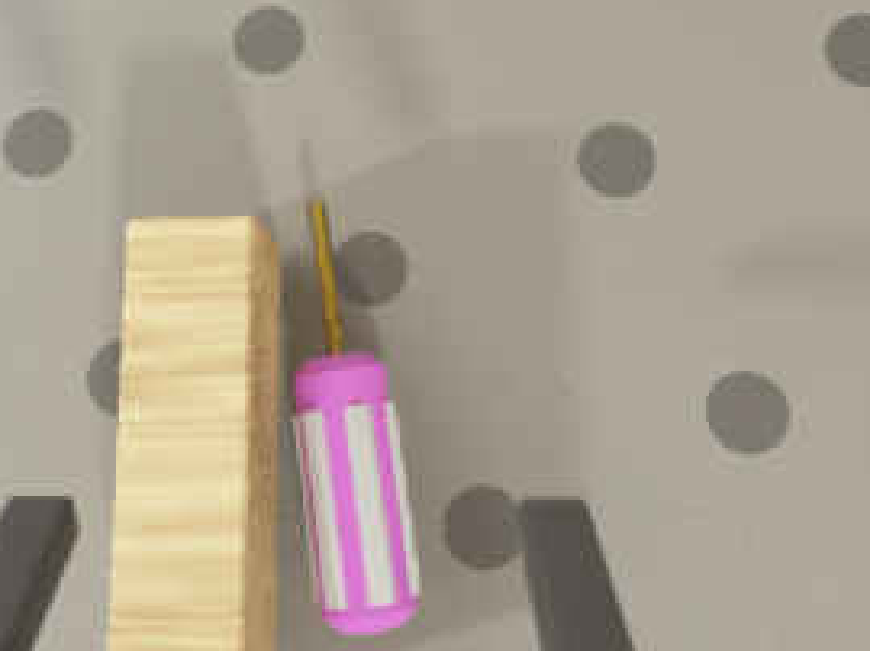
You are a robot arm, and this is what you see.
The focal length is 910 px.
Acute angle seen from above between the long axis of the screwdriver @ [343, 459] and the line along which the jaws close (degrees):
82°
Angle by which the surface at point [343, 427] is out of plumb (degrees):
83°
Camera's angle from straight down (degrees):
6°
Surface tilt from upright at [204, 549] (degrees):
90°
